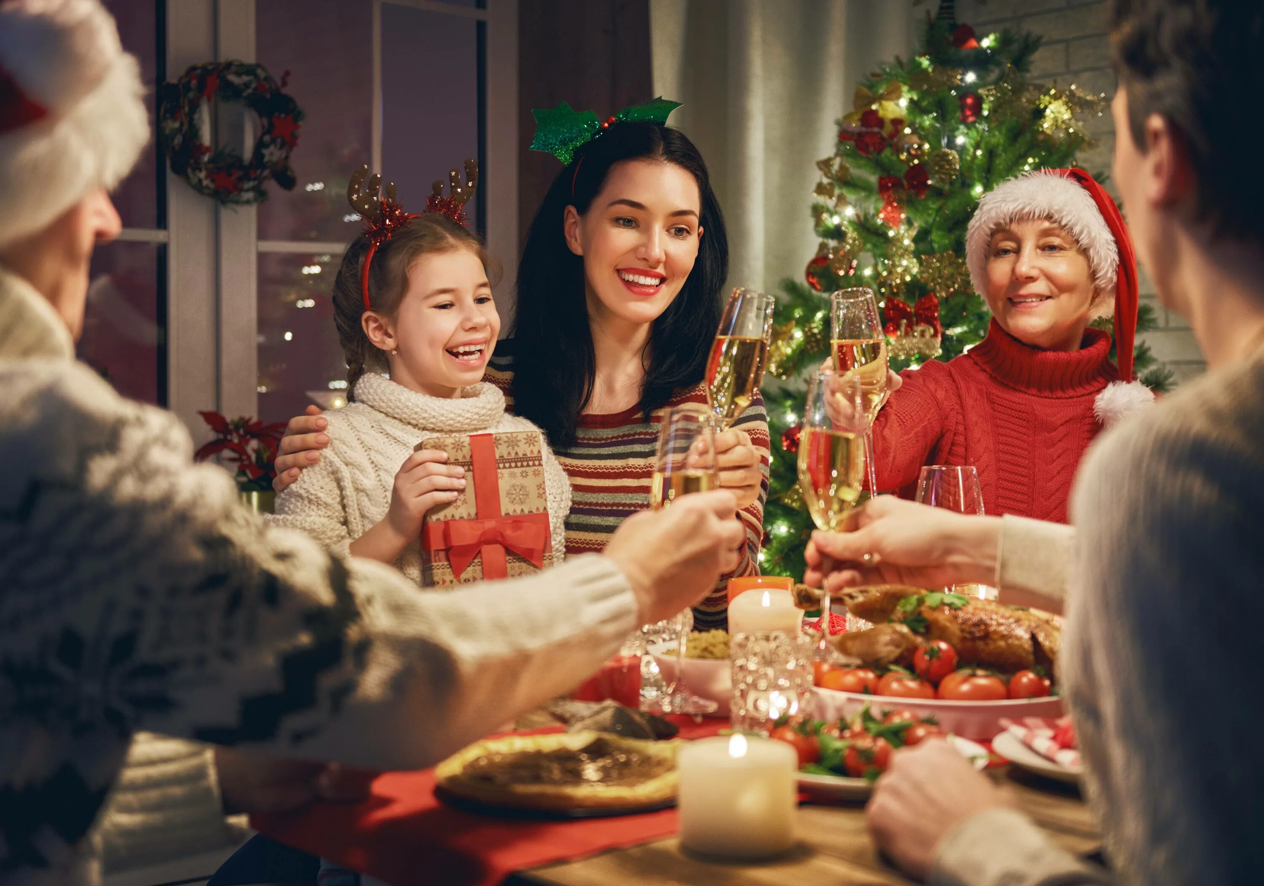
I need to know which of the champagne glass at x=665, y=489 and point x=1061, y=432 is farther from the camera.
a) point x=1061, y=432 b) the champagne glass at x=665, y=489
a
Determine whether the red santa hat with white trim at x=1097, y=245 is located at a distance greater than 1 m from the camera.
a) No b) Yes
b
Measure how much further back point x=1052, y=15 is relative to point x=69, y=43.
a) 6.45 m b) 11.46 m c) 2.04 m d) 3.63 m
c
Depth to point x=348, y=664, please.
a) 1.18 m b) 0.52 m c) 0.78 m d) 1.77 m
a
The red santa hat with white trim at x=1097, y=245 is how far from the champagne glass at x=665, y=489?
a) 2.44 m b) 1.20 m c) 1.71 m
b
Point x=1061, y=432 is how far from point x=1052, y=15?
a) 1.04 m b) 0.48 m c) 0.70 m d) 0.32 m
a
